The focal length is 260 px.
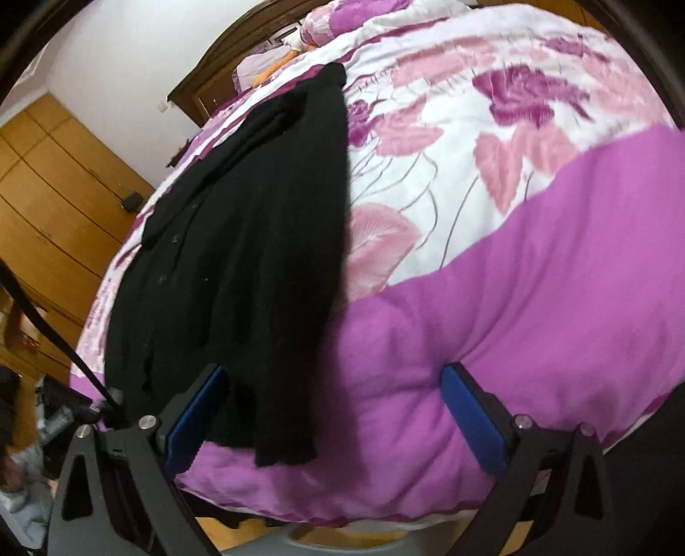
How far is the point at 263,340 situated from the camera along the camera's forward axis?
0.118 metres

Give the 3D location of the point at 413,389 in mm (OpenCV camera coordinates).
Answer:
(32, 37, 92)

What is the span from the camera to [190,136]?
182.4cm

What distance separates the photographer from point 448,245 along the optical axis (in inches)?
3.87

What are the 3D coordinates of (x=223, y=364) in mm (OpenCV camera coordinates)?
(-58, 40, 130)

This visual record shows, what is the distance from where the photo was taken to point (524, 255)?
7.9cm

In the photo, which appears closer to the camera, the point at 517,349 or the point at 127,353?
the point at 517,349

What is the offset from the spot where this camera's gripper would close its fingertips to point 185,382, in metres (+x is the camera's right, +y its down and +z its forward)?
(-0.092, 0.021, 0.009)

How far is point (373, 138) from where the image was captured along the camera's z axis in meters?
0.154

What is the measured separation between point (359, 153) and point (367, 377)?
5.35 inches

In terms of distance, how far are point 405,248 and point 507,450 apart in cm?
8.7

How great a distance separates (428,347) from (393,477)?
0.181 feet

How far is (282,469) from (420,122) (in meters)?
0.219

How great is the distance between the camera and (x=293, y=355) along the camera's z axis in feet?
0.353

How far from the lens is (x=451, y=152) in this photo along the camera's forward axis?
11.3 cm

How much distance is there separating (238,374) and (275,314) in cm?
3.9

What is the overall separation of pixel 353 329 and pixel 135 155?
296.8cm

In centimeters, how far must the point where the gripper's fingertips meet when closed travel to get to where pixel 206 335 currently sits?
7.8

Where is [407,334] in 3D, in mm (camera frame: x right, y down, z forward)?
(29, 17, 96)

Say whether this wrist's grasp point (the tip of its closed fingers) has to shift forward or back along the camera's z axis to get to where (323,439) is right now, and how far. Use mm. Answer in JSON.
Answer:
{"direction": "back", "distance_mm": 28}

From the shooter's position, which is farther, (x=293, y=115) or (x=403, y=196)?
(x=293, y=115)

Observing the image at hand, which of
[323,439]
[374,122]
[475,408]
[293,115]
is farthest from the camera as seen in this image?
[293,115]

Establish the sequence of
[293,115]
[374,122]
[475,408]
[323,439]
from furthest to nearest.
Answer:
1. [293,115]
2. [374,122]
3. [323,439]
4. [475,408]

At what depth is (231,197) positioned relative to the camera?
206 millimetres

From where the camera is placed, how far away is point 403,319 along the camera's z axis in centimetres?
9.9

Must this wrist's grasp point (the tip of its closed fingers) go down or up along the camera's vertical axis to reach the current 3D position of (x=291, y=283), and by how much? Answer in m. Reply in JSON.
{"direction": "up", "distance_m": 0.040}

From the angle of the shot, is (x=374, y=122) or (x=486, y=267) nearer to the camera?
(x=486, y=267)
